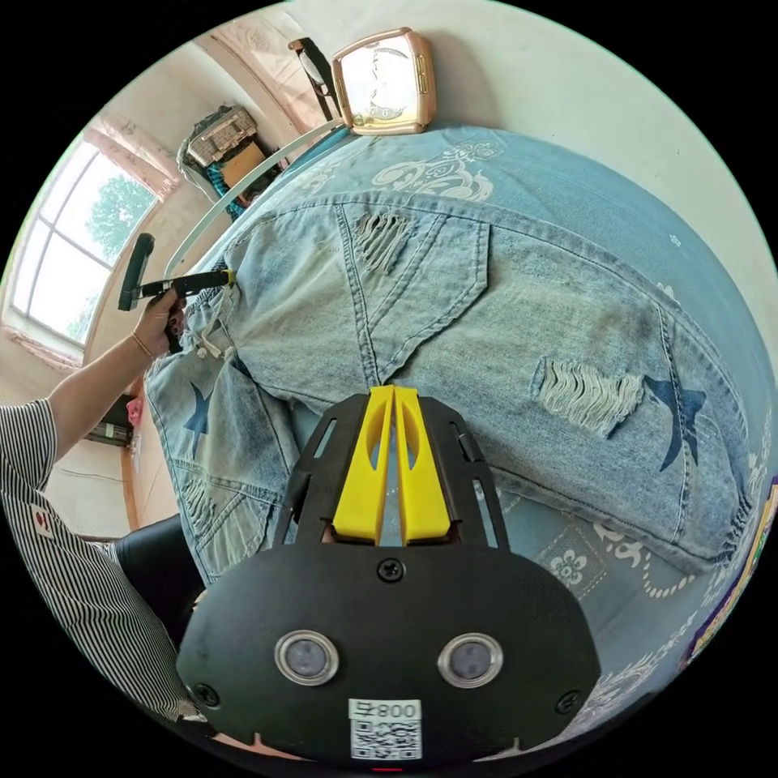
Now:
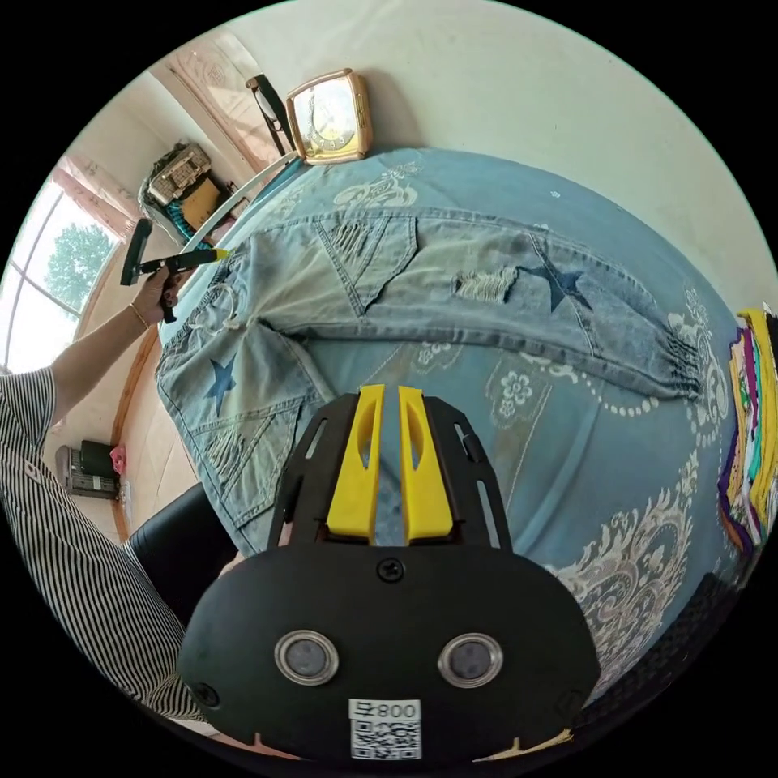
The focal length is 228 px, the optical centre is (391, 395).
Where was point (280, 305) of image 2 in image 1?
[268, 338]
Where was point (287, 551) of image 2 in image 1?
on the gripper
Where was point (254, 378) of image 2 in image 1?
[225, 439]
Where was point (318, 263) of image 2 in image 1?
[328, 275]
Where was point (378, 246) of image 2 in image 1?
[421, 265]
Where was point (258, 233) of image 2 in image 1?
[266, 217]
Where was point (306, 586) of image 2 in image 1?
on the gripper
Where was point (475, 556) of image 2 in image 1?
on the gripper
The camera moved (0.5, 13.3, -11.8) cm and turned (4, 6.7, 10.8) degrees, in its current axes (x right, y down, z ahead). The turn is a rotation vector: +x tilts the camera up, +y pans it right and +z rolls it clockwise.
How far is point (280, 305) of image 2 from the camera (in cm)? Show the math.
Same point in image 1: (268, 338)
Lens distortion: too large to triangulate
Estimated depth ≈ 34.9 cm
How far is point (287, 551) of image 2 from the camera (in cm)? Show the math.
Same point in image 1: it moves with the camera, so can't triangulate
Estimated depth ≈ 4.6 cm
